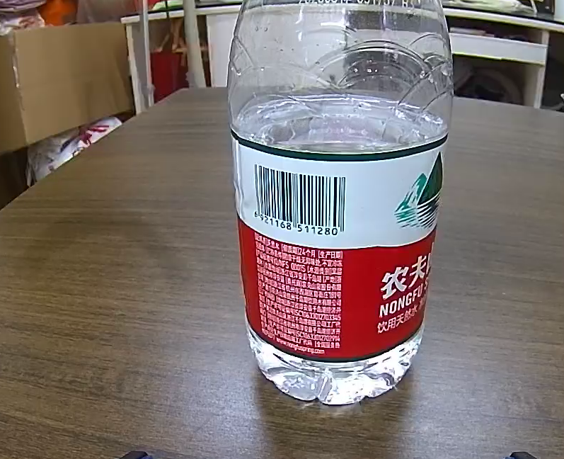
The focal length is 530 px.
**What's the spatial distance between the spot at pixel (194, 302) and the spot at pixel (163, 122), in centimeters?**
around 31.0 cm

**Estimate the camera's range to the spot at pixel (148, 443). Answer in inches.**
around 6.2 in

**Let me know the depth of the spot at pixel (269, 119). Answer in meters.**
around 0.130 m

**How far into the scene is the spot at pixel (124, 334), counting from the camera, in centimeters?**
around 21.0 cm

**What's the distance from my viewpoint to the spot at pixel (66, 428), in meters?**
around 0.165 m

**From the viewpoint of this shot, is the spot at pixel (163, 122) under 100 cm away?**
yes

